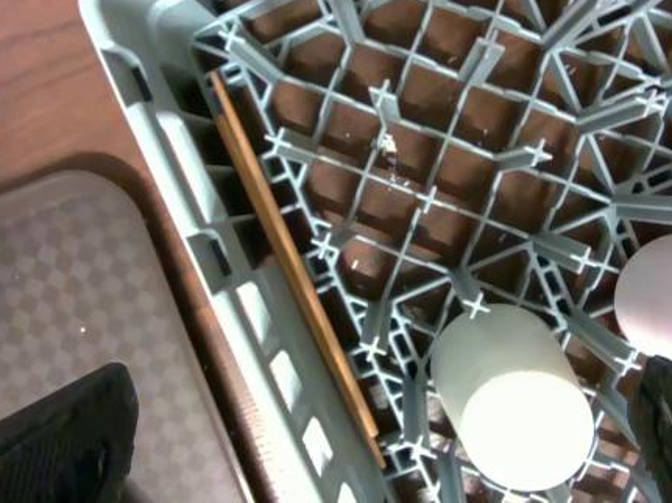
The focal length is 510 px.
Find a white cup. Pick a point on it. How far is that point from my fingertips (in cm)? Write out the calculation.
Where the fingertips would meet: pixel (374, 405), depth ≈ 9.5 cm
White cup: pixel (502, 376), depth ≈ 22.1 cm
Ahead = object depth - fingertip depth = 22.1 - 9.5 = 12.6 cm
Right of the fingertips ≈ 5.6 cm
Down from the fingertips ≈ 3.3 cm
Straight-line distance = √(ahead² + right² + down²) = √(12.6² + 5.6² + 3.3²) = 14.2 cm
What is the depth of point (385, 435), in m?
0.32
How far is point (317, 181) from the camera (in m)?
0.33
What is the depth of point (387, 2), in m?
0.31
